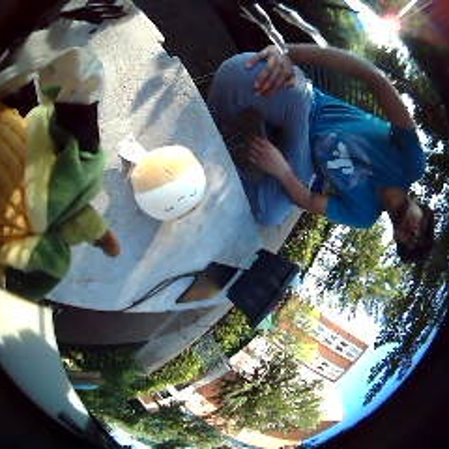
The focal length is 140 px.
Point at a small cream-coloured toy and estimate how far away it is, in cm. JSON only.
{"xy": [169, 180], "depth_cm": 18.2}
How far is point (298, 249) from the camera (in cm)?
384.9
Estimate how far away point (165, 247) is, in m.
0.351
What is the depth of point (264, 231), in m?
2.519
